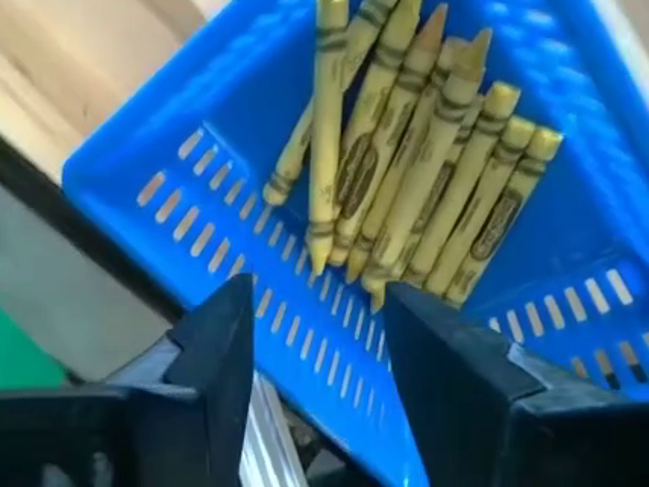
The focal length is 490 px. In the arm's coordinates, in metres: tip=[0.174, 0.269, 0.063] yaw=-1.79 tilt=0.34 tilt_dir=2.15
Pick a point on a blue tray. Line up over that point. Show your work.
Blue tray: at (640, 155)
Spot straight below the gripper: (362, 169)
Error right in the image ≈ 0.055 m
Error up in the image ≈ 0.033 m
Image right, in the arm's axes = (cos(yaw), sin(yaw)) = (cos(-1.79), sin(-1.79)) = (-0.217, -0.976)
Image up, in the arm's axes = (-sin(yaw), cos(yaw)) = (0.976, -0.217)
Move = error right · image right + error up · image up = 0.055 · (-0.217, -0.976) + 0.033 · (0.976, -0.217) = (0.020, -0.061) m
New position = tip + move = (0.174, 0.269) + (0.020, -0.061) = (0.194, 0.208) m
Distance to move = √(0.020² + (-0.061)²) = 0.064 m
Already lined up (within 0.02 m)? 0.064 ≥ 0.02, so no
